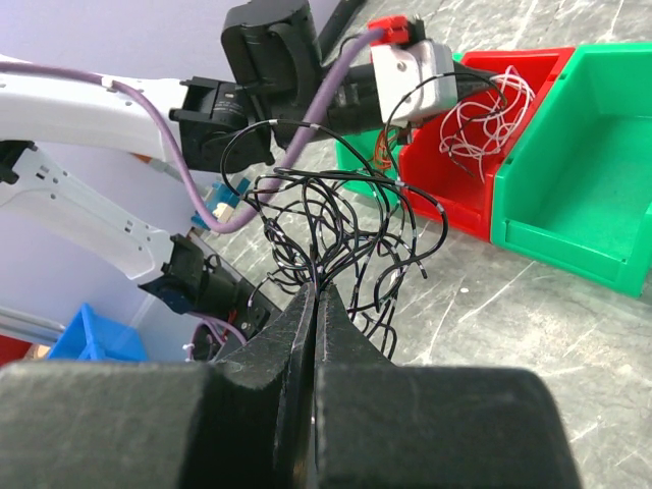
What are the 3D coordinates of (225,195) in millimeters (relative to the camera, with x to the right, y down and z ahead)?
(-215, -95, 793)

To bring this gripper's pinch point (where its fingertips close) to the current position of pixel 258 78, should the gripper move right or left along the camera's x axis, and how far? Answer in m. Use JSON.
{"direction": "left", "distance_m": 0.054}

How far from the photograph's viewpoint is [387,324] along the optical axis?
0.424 meters

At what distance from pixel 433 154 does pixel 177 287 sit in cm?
36.7

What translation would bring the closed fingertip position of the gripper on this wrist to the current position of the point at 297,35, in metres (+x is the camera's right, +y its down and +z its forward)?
(-0.020, -0.164, 0.130)

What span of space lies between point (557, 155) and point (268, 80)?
0.266m

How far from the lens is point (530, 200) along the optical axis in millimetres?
362

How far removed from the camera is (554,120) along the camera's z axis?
34.4 centimetres

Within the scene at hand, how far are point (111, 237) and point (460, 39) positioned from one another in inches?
21.69

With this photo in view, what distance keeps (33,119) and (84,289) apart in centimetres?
53.1

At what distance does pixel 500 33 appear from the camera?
1.766 feet

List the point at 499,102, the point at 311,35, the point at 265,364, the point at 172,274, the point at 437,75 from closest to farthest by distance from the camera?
the point at 265,364 < the point at 437,75 < the point at 311,35 < the point at 499,102 < the point at 172,274

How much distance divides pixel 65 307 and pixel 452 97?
80.6cm

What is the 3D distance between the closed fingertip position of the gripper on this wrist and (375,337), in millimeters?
305

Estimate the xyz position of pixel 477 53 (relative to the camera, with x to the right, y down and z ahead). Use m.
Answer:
(0.153, -0.203, 0.427)

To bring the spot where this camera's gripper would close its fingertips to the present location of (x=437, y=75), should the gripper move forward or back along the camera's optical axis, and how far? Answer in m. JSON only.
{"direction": "forward", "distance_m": 0.097}

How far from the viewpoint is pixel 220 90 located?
350 millimetres

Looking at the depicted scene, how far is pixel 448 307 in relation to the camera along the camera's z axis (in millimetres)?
399

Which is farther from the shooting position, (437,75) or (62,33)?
(62,33)

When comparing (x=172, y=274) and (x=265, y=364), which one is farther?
(x=172, y=274)

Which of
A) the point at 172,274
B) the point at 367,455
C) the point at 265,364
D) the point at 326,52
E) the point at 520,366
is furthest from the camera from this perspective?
the point at 326,52

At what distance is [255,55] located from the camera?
0.295 metres

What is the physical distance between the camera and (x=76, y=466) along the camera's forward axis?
0.029 m

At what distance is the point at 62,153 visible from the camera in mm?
685

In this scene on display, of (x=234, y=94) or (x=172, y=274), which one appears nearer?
(x=234, y=94)

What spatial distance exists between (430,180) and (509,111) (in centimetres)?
11.0

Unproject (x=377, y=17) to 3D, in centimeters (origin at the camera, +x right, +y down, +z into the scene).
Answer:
(8.5, -44.6, 78.8)
